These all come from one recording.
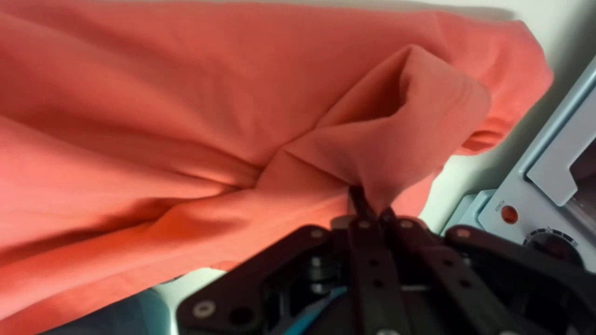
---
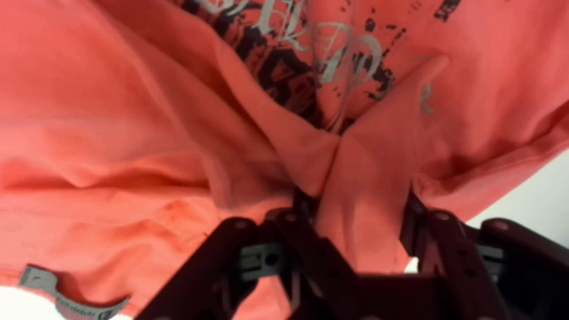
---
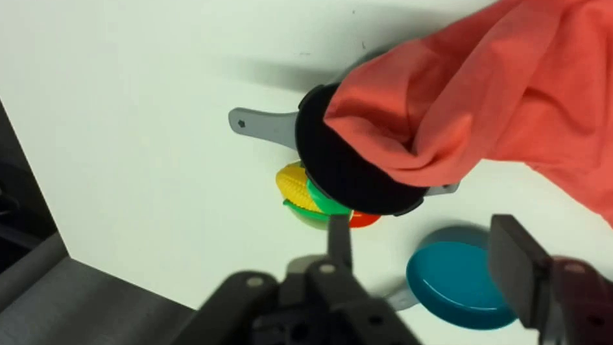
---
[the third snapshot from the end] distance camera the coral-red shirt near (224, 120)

16.8 cm.

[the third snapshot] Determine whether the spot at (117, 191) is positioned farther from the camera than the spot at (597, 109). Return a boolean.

True

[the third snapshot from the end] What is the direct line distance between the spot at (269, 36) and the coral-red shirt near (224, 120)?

4.5 cm.

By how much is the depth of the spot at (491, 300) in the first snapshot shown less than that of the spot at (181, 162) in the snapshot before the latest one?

7.6 cm.

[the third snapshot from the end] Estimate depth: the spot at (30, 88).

14.1 cm.

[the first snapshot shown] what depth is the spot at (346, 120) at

17.1 cm.

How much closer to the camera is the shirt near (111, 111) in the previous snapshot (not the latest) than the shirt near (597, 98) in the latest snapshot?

17.1 cm.

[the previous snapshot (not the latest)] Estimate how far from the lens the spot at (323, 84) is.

13.4 cm.

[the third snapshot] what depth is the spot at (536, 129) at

34.1 cm.

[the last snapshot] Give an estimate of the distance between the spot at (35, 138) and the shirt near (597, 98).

72.2 cm.

